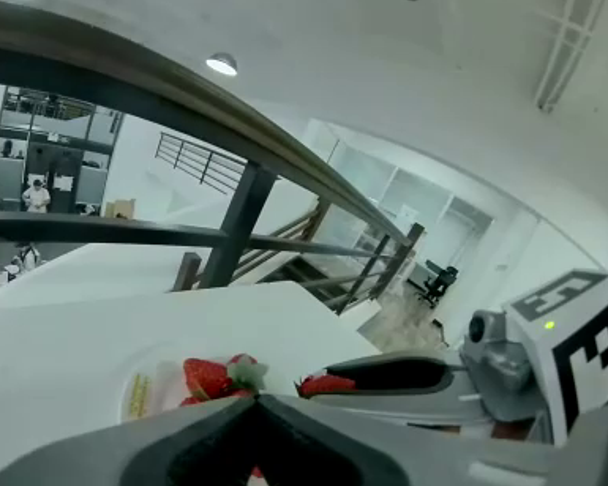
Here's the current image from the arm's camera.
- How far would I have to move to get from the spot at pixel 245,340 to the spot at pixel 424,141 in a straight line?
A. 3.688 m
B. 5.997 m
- A
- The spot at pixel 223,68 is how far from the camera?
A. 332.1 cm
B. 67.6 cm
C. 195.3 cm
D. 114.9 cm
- A
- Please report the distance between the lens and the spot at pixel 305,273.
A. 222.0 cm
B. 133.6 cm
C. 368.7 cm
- C
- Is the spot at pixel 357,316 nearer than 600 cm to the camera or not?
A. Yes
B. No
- A
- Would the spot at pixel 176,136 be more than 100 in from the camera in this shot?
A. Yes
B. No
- A
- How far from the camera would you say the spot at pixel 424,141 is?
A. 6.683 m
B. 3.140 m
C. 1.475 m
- B
